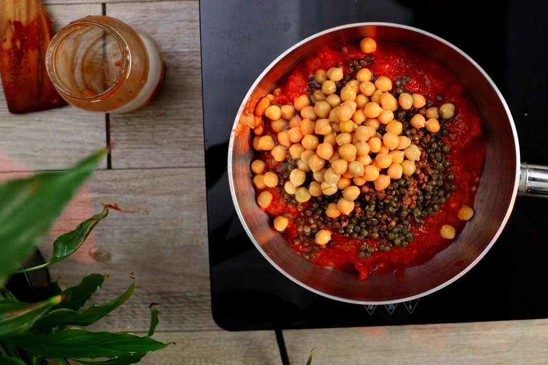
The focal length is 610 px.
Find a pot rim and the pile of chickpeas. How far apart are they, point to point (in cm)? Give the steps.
Pot rim: at (450, 280), depth ≈ 44.3 cm
Pile of chickpeas: at (341, 139), depth ≈ 45.3 cm
Difference across the image ≈ 13.0 cm
Depth difference = 45.3 - 44.3 = 1.0 cm
Distance = sqrt(difference across the image^2 + depth difference^2) = sqrt(13.0^2 + 1.0^2) = 13.0 cm
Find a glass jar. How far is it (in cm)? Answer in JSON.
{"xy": [104, 66], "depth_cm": 53.3}
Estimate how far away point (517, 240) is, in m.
0.50
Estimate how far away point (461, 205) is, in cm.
49.4
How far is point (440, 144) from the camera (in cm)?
48.5
